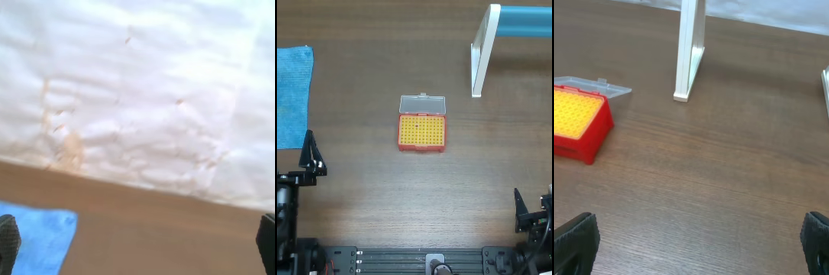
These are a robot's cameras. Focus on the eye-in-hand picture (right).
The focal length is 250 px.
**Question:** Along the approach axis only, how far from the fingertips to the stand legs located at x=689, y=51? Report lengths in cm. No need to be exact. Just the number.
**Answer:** 35

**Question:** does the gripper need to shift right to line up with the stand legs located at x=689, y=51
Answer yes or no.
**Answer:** no

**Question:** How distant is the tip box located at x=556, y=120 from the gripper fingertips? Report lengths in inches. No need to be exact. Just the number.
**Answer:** 12

